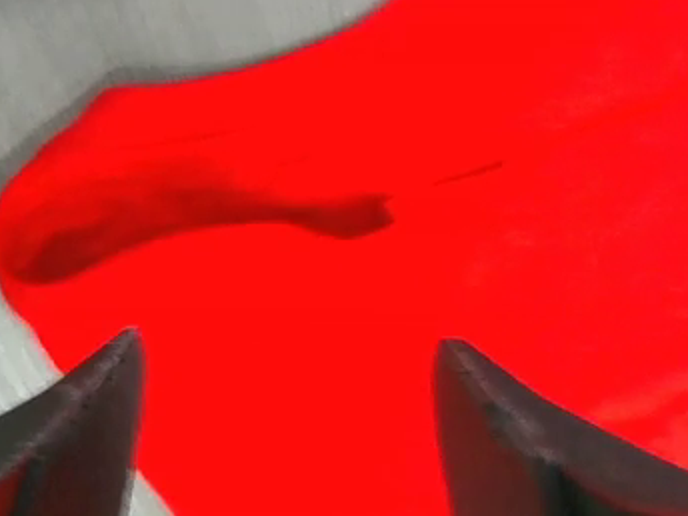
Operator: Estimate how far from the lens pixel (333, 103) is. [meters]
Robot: 0.256m
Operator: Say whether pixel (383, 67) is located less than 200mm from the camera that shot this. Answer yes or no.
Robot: no
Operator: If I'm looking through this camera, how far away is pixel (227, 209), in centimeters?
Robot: 25.5cm
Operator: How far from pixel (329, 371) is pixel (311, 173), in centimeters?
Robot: 7.8cm
